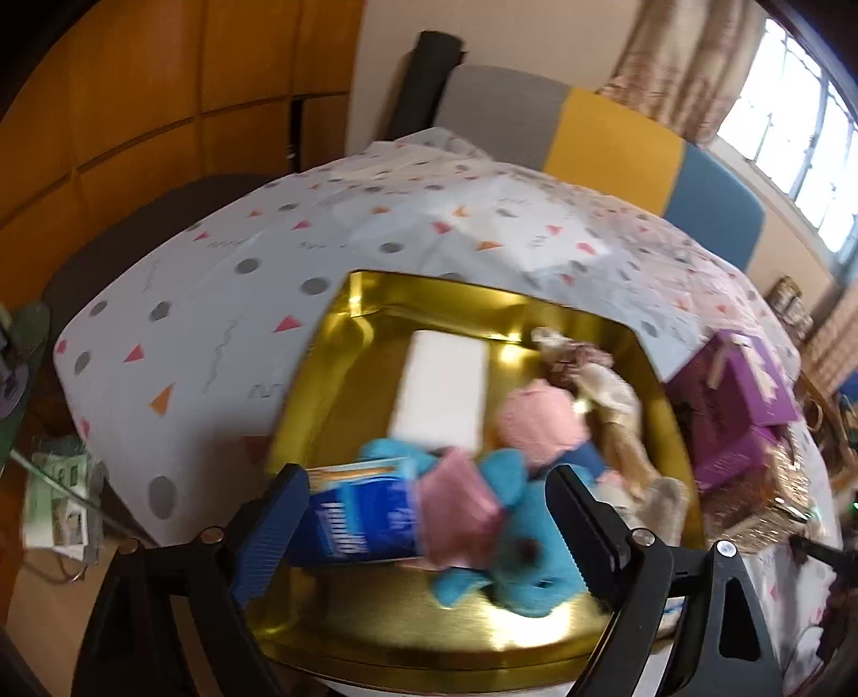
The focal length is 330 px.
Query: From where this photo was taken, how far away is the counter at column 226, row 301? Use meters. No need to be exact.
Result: approximately 0.30 meters
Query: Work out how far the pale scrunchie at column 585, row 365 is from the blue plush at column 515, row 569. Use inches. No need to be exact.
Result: approximately 7 inches
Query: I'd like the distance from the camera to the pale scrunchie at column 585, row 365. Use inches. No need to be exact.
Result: approximately 10 inches
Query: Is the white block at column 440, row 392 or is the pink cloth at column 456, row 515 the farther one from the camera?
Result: the white block
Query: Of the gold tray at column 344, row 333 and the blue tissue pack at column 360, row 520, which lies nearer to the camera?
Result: the blue tissue pack
